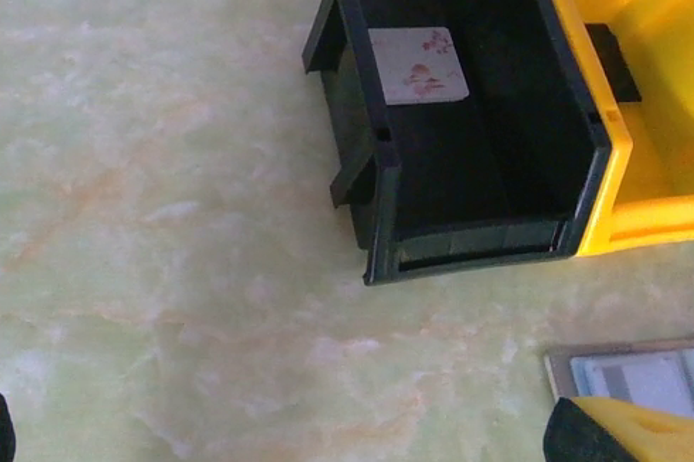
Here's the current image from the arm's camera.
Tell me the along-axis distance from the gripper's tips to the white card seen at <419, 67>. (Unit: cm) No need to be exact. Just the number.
29
